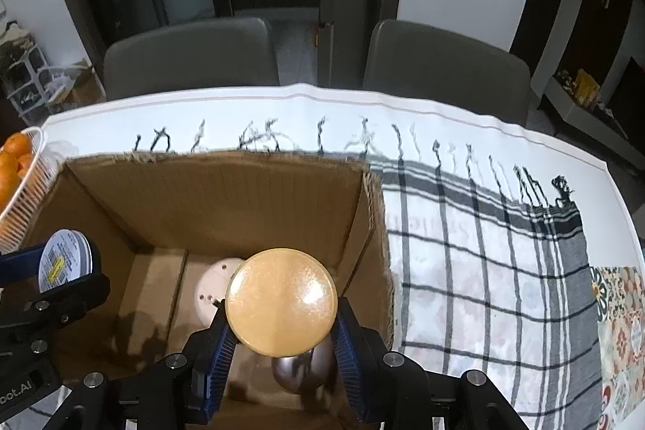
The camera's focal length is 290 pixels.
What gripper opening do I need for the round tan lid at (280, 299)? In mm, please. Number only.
41
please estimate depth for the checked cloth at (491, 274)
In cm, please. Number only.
26.2
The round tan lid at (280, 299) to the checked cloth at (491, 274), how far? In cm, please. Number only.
29.0
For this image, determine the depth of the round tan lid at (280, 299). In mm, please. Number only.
101
